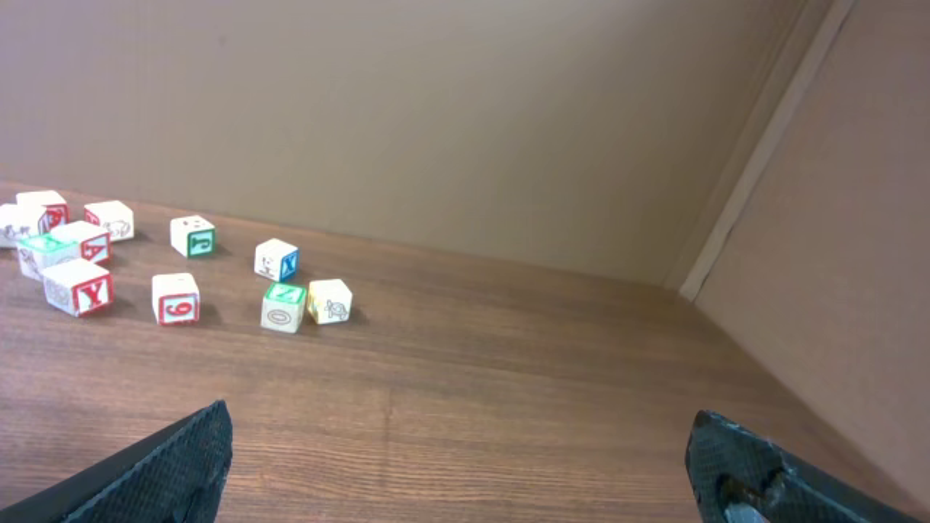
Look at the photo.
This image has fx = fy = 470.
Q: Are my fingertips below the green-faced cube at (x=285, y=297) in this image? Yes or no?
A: yes
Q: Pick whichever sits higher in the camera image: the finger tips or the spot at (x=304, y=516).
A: the finger tips
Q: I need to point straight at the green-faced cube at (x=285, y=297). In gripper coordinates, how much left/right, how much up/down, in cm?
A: 15.2 to the left, 12.5 down
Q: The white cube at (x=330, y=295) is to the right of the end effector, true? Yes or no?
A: no
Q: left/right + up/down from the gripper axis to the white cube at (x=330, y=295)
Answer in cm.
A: 12.0 to the left, 13.6 down
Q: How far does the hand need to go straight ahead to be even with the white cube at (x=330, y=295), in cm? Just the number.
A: 30.3
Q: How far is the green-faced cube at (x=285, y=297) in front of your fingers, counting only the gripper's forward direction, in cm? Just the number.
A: 28.1
